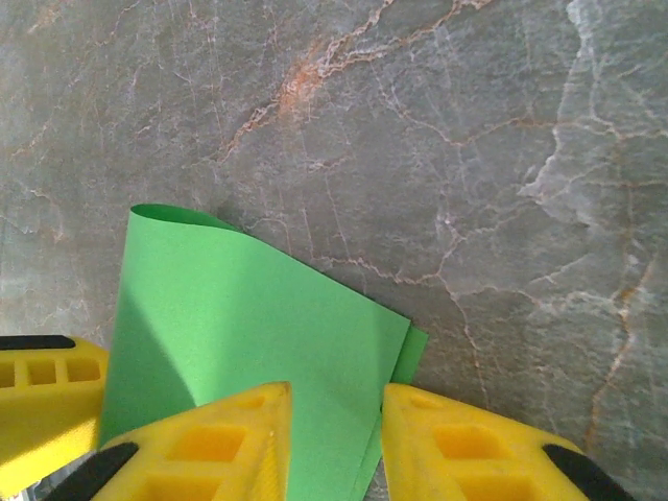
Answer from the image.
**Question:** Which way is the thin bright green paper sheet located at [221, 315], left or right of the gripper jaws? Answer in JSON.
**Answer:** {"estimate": "left"}

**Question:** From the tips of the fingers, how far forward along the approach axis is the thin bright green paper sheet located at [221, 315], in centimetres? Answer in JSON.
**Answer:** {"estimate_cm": 3.0}

